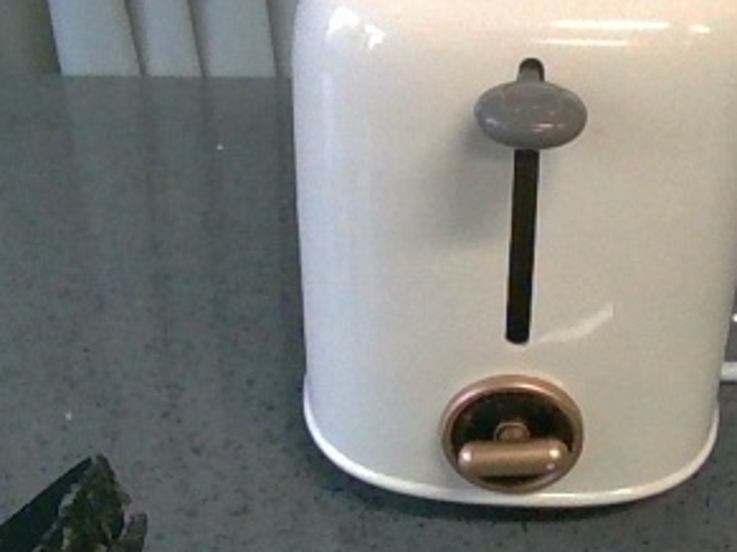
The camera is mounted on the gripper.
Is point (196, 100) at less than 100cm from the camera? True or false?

True.

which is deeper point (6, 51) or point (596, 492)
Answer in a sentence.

Point (6, 51) lies farther out.

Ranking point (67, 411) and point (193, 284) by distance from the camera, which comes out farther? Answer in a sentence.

It's point (193, 284).

